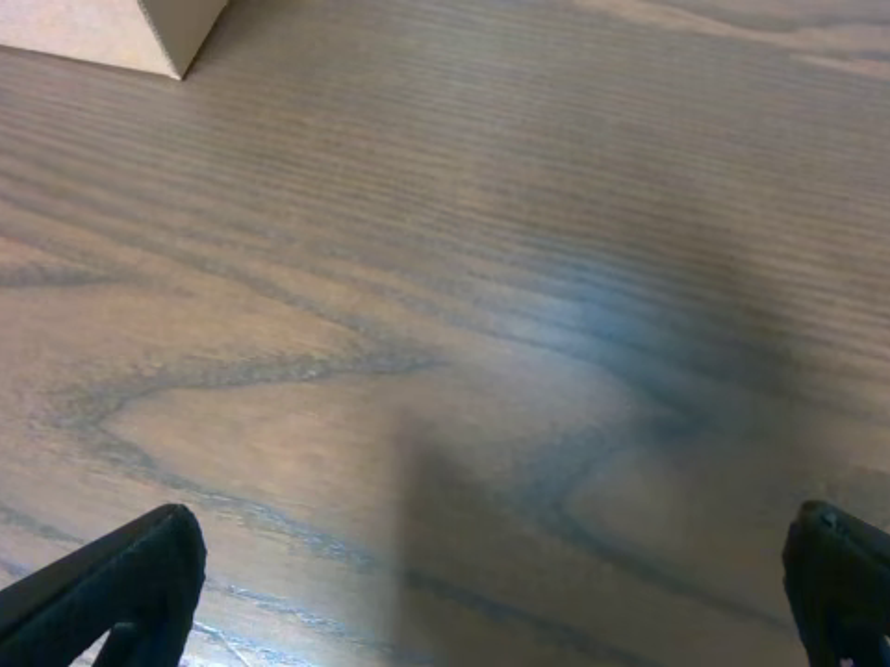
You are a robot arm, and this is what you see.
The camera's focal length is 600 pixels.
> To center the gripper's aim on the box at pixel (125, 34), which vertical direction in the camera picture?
Up.
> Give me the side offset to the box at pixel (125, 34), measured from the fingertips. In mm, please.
Left by 136 millimeters.
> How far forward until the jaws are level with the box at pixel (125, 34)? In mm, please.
About 174 millimeters.
